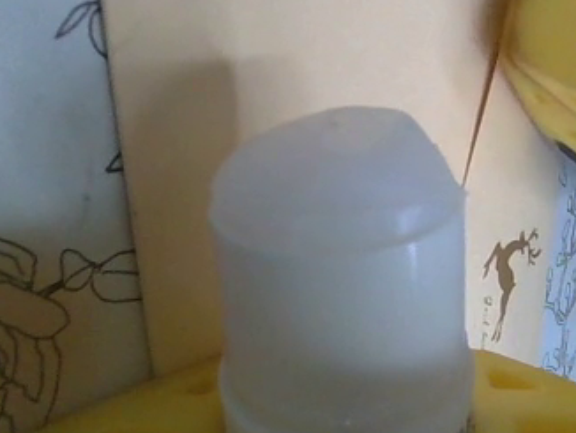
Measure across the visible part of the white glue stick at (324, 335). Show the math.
True span ≈ 2.1 cm
Edge pixels: (225, 340), (463, 330)
Span in the image = sqrt((463 - 225)^2 + (340 - 330)^2) = 238 px
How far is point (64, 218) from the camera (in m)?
0.069
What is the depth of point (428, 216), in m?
0.055
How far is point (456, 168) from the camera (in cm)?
12.5
